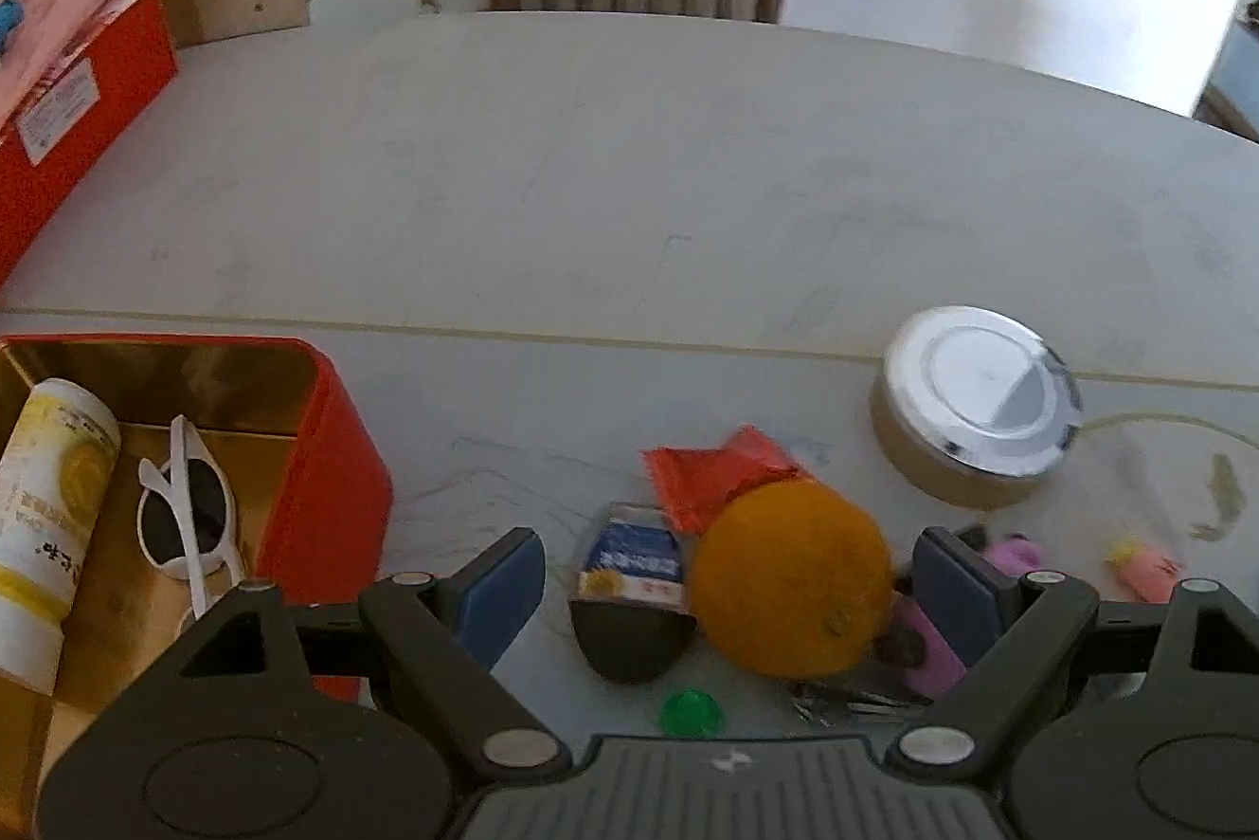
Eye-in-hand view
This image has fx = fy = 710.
Splitting the photo down the middle, which half would be safe to throw away if the silver lid is needed, right or left?
left
If detections are sorted by top-left-origin y in ascending order, which comes first, the orange ball or the silver lid?
the silver lid
Applying a synthetic depth-of-field filter focused right near the lens, which would lose more detail, the orange ball or the silver lid?
the silver lid
Moving the silver lid and the orange ball only sideways so that one eclipses the other as seen from the camera, which gets eclipsed, the silver lid or the orange ball?
the silver lid
If this photo were flipped left to right, which half would the silver lid appear in, right or left?
left
